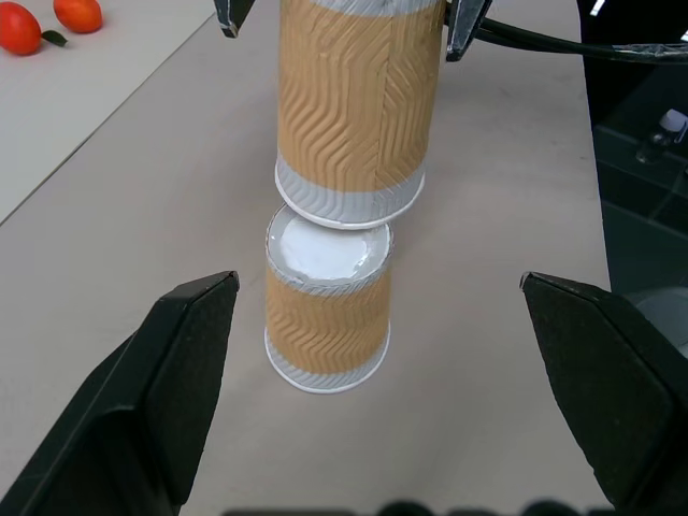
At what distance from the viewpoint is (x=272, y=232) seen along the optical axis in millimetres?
178

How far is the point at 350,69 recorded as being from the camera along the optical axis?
0.398 ft

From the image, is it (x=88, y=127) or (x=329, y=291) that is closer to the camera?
(x=329, y=291)

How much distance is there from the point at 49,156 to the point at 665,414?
408 millimetres

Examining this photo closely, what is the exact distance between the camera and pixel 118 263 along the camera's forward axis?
274 millimetres

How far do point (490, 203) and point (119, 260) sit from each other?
26.0cm

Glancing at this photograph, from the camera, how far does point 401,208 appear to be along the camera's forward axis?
161mm

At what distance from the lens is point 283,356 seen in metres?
0.216

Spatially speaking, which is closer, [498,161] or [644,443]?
[644,443]

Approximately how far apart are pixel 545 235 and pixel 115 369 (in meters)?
0.290

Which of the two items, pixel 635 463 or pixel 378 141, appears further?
pixel 378 141

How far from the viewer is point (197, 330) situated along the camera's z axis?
7.5cm

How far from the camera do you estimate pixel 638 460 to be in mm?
65

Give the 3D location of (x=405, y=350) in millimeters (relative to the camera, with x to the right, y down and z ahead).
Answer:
(34, 52, 240)

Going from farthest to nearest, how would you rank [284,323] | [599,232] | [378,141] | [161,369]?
[599,232]
[284,323]
[378,141]
[161,369]

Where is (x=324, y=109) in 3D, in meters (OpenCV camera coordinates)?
(-0.007, -0.047, 0.132)

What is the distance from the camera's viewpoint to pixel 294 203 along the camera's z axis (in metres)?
0.163

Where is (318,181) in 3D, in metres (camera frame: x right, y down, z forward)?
(-0.009, -0.028, 0.150)

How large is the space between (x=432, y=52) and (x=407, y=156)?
0.034m

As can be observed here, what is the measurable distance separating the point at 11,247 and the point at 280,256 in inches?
8.98

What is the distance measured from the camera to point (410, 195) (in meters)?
0.160

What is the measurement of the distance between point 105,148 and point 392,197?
289 mm

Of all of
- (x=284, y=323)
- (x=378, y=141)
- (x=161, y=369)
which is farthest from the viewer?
(x=284, y=323)
